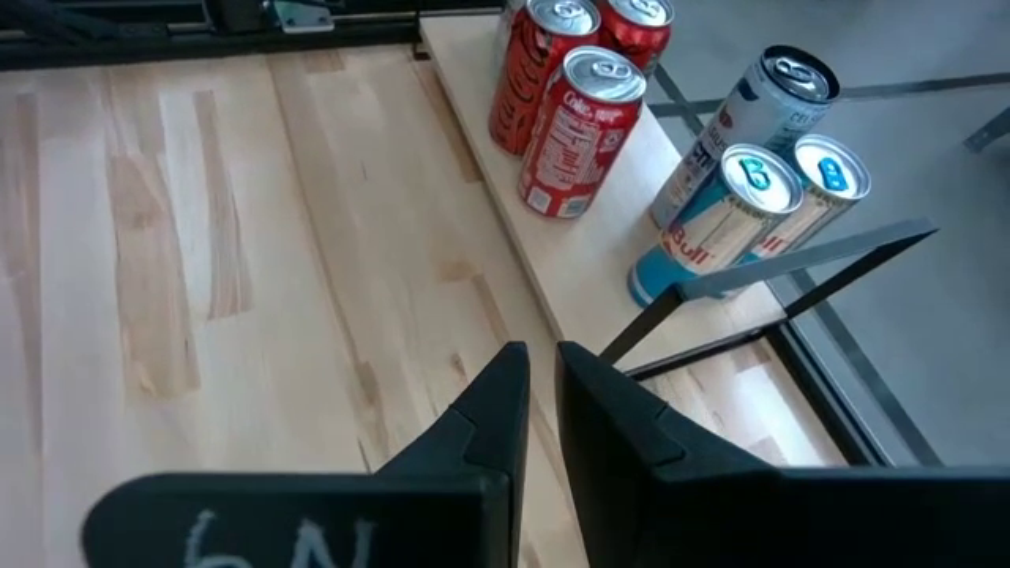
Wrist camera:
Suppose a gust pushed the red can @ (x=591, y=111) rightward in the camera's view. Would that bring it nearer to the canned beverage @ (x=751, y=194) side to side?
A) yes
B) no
A

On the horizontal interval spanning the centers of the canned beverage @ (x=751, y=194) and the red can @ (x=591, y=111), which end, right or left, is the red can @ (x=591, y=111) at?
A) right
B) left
B

